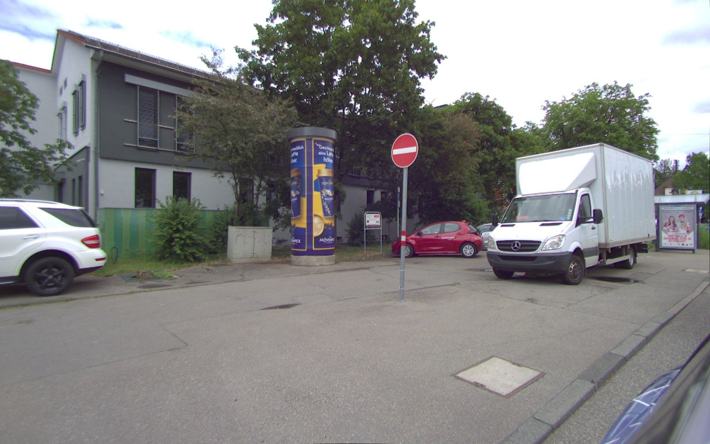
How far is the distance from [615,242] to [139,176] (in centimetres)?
1941

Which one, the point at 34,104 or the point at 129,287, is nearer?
the point at 129,287

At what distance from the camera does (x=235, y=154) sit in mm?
10933

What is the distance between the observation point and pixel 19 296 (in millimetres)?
6786

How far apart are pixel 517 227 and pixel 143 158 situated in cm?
1434

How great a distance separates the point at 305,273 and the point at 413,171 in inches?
485

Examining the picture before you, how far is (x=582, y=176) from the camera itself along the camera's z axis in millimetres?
9256

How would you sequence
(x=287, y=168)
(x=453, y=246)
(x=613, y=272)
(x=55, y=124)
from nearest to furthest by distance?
1. (x=613, y=272)
2. (x=287, y=168)
3. (x=453, y=246)
4. (x=55, y=124)

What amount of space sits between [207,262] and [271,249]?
4.77 meters

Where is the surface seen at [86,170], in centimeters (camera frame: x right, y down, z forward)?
(-1005, -173, 1397)

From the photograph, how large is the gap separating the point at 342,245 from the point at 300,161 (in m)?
9.23

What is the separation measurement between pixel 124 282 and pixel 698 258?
63.4ft

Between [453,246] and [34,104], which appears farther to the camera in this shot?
[453,246]

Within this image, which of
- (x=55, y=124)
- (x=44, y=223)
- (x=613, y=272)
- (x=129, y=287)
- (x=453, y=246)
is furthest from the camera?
(x=55, y=124)

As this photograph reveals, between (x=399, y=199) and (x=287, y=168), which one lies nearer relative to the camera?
(x=287, y=168)

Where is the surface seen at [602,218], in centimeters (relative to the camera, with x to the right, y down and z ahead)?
(635, 2, 922)

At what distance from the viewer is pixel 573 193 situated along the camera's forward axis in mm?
9601

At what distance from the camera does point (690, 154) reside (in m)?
74.1

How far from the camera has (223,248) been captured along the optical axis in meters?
13.5

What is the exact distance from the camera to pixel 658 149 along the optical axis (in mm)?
40193

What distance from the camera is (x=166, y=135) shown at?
15853mm

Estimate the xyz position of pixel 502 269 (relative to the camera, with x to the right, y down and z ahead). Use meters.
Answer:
(4.01, 1.30, 9.66)

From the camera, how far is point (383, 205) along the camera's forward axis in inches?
867
